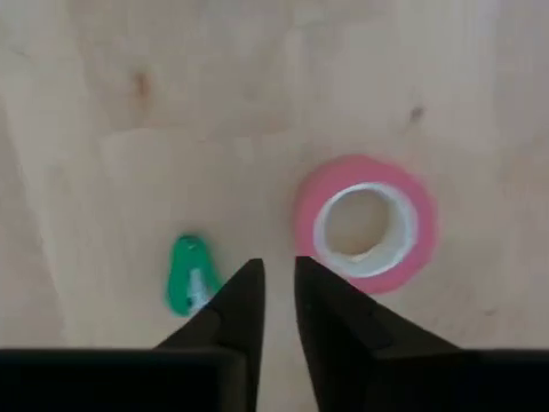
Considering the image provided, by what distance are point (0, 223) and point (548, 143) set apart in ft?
0.91

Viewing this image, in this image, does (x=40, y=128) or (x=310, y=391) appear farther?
(x=310, y=391)

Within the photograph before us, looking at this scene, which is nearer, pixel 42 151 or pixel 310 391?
pixel 42 151

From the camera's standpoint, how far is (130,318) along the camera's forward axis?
0.20 meters

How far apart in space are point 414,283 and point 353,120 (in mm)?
89

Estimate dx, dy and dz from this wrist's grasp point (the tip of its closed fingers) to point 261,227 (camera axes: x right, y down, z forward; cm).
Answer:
(-0.8, -0.9, 7.9)

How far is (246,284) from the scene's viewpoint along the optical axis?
0.08 metres

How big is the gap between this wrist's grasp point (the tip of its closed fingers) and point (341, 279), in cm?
2.6

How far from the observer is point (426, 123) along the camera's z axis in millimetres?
179

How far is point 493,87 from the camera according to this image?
6.94 inches

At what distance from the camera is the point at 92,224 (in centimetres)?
18.6

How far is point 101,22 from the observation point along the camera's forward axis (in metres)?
0.17

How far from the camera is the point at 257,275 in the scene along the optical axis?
91mm

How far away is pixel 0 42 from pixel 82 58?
0.136 feet

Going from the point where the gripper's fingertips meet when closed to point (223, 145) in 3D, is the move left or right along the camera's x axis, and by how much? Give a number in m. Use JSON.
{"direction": "left", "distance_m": 0.026}

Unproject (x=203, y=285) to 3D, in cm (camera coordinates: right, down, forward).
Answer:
(-3.6, 3.9, 18.1)

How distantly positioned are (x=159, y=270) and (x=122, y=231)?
0.03 metres

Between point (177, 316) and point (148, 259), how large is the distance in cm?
3.6

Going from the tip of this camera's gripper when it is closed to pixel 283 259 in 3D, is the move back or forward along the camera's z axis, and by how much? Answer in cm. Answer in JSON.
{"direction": "forward", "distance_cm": 8.3}

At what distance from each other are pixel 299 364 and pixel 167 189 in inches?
4.70

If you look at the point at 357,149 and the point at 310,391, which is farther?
the point at 310,391

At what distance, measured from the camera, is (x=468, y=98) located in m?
0.18

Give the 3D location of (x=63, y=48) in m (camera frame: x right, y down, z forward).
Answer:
(-0.101, -0.075, 0.168)

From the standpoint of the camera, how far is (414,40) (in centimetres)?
17.1

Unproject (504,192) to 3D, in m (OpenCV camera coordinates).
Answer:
(0.110, -0.006, 0.187)
